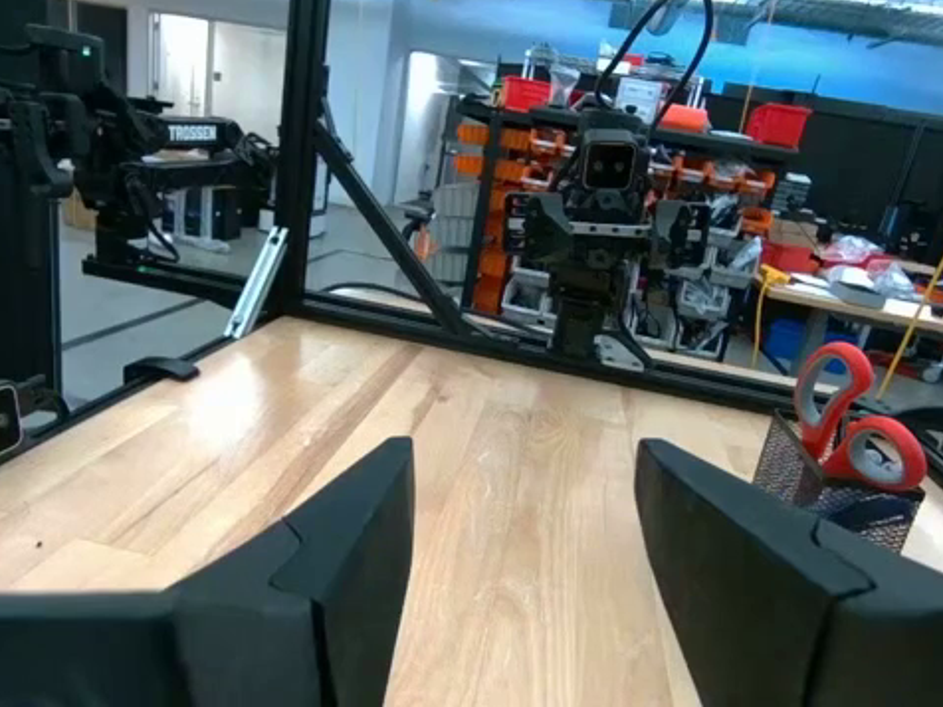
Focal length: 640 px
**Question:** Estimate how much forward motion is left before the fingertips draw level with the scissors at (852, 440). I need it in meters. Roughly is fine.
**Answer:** 0.20m from the fingertips.

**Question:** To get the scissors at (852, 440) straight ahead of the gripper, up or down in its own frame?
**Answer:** It's down in the gripper's frame.

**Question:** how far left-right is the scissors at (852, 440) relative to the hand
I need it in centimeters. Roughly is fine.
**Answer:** About 19cm right, I think.

